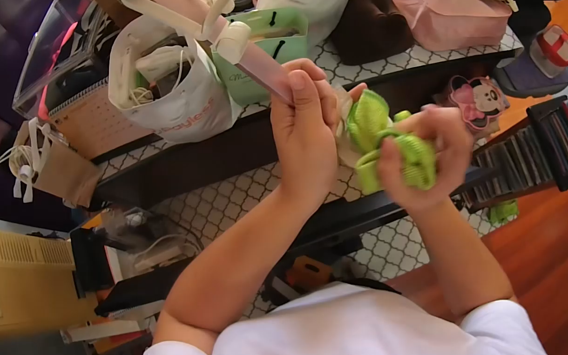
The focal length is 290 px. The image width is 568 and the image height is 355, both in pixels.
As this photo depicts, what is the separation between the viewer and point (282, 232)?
0.265 metres

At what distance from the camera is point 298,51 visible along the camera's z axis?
409 mm

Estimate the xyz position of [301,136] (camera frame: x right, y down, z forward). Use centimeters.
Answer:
(1.3, -3.2, 22.0)

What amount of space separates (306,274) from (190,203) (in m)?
0.486

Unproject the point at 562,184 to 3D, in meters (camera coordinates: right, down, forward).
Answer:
(0.537, 0.016, 0.360)

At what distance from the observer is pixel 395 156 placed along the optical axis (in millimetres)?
210

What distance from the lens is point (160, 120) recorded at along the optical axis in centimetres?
40.6

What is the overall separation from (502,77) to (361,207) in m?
0.690

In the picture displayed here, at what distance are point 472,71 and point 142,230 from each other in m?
1.087

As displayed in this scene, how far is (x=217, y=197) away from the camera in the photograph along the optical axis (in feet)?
2.955

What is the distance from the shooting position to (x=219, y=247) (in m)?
0.277

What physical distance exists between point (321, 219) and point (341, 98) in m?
0.216

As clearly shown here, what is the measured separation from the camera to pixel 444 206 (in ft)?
0.845

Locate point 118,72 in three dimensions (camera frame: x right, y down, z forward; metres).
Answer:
(-0.264, -0.155, 0.367)

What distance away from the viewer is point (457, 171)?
0.619 ft

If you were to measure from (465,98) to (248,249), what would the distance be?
672mm

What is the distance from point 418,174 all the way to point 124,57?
45.2cm

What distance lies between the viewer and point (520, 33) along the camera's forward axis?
2.161ft
